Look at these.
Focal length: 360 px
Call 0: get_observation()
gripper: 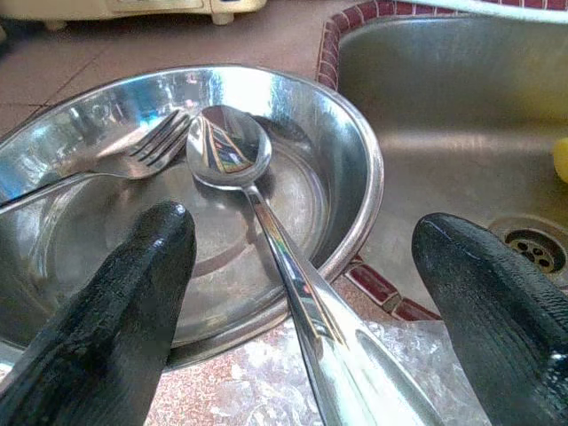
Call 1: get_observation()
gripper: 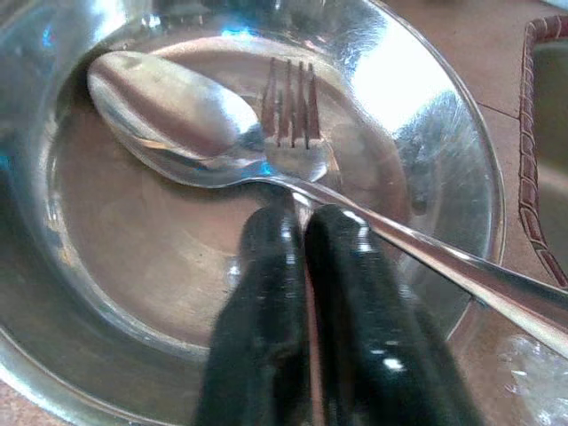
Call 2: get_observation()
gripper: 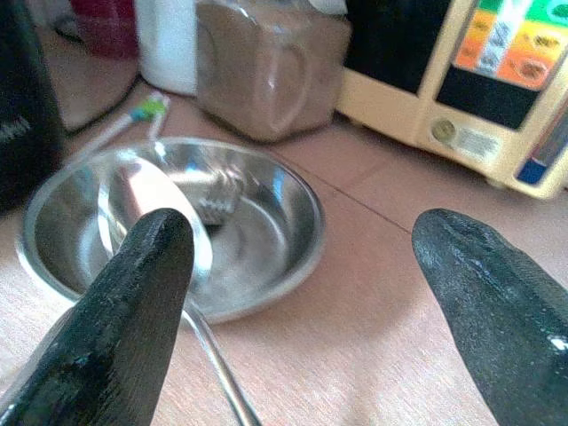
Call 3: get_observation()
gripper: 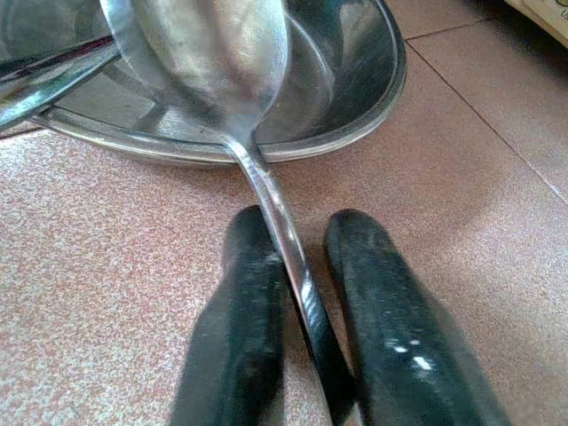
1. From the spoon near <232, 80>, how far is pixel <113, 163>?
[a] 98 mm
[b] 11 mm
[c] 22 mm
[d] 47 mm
d
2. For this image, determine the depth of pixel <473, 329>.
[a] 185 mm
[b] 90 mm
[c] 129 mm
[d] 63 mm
c
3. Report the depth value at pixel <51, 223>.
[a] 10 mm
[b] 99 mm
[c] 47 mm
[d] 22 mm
b
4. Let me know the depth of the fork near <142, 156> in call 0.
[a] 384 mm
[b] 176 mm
b
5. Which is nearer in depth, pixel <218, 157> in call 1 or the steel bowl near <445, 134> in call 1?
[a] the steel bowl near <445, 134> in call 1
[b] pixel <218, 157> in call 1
b
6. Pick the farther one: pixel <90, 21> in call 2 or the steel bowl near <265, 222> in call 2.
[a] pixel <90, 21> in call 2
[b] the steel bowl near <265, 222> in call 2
a
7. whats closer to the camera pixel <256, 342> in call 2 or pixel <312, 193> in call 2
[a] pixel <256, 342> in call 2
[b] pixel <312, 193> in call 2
a
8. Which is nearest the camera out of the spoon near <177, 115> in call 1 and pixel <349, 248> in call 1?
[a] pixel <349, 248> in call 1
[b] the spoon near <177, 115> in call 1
a
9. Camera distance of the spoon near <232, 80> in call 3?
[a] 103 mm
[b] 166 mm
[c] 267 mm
a
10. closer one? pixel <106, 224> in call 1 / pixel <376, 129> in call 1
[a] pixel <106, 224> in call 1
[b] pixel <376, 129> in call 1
a
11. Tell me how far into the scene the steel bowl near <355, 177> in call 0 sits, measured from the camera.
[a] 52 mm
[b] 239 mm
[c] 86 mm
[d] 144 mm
d
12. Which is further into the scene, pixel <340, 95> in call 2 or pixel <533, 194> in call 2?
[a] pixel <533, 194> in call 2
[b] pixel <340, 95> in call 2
b
